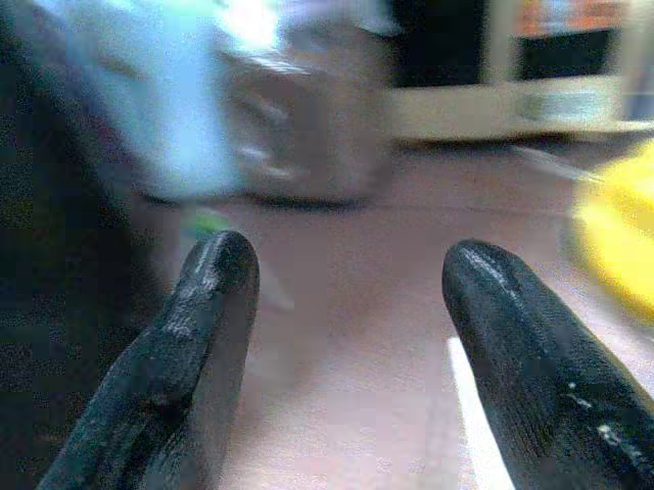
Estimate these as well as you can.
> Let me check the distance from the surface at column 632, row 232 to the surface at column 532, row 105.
~20.7 cm
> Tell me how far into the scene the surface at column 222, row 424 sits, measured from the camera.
~7.0 cm
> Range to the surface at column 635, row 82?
~30.1 cm
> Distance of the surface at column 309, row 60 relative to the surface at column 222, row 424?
~24.2 cm
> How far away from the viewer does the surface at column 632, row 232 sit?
~15.5 cm
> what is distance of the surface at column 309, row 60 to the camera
~26.0 cm
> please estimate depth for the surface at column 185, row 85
~31.1 cm
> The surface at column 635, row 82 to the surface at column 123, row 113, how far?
~40.4 cm
